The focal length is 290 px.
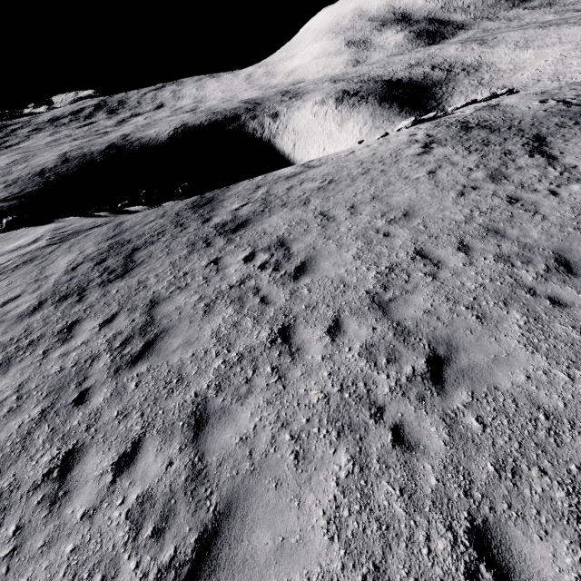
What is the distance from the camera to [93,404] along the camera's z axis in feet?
17.9

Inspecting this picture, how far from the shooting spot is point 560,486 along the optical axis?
332cm

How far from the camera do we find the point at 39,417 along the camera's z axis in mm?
5438

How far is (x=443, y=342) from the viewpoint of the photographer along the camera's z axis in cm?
514

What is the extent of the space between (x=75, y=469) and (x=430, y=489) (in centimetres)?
513

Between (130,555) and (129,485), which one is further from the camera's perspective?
(129,485)

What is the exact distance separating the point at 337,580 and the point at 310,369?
272cm

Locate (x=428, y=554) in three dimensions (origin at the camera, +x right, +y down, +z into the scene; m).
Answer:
(1.45, 2.77, 3.06)

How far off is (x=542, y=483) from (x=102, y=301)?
388 inches

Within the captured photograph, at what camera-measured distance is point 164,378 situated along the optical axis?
565 cm

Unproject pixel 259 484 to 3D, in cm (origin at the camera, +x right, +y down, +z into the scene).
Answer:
(-42, 259, 389)

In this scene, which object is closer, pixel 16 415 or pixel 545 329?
pixel 545 329

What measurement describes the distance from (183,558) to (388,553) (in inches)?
92.1

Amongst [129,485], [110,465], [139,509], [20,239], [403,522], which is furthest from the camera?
[20,239]

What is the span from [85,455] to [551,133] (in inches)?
753

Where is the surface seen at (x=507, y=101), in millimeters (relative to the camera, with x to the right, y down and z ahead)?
(14384, -12522, 19219)

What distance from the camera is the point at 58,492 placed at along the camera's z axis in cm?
428

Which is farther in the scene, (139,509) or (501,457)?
(139,509)

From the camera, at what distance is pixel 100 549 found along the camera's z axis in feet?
11.9

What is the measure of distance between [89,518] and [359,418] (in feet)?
13.0

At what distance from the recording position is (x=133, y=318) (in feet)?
24.3

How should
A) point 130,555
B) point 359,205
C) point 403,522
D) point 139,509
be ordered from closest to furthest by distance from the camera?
point 403,522 → point 130,555 → point 139,509 → point 359,205

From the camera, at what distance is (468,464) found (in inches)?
143
